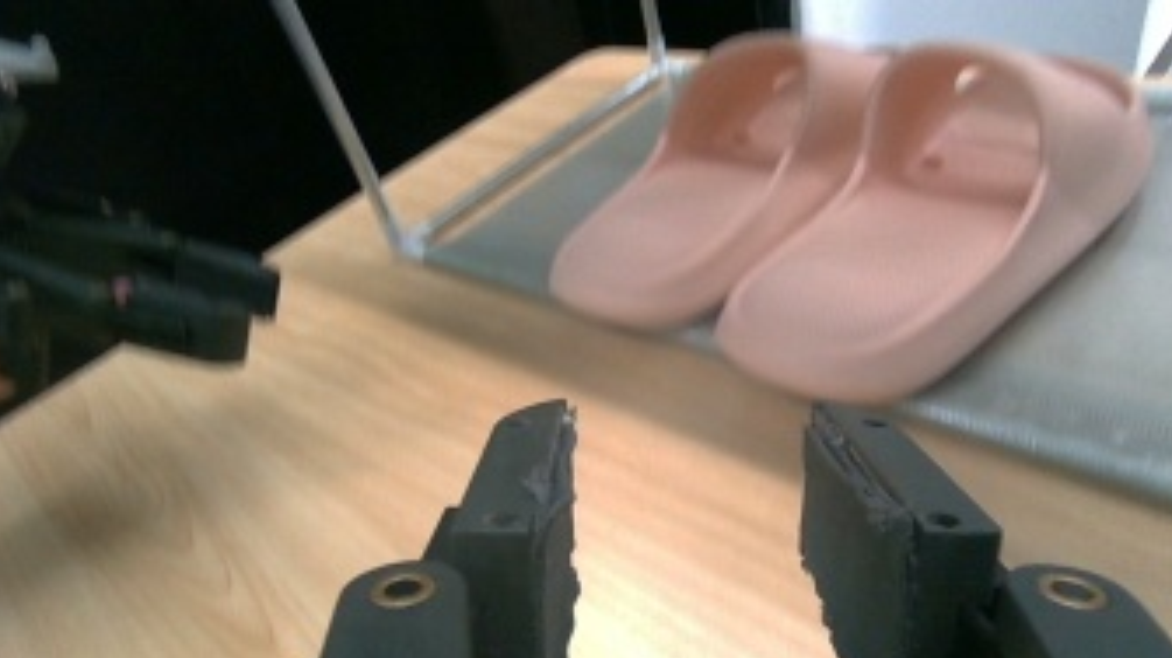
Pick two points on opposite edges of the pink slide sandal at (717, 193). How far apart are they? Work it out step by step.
Physical size ≈ 15.8 cm
Endpoints: (619, 323), (829, 47)
Size in the image = √((829 − 619)² + (323 − 47)²) = 347 px
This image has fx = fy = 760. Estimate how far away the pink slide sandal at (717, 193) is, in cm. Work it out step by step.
Distance from the camera = focal length × physical size ÷ size in the image = 760 × 15.8 ÷ 347 = 34.6 cm
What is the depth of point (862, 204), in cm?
32.4
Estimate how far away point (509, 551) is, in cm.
7.3
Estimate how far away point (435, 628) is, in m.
0.064
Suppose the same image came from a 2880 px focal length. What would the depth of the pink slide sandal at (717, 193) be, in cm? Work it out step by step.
Distance from the camera = focal length × physical size ÷ size in the image = 2880 × 15.8 ÷ 347 = 131.1 cm
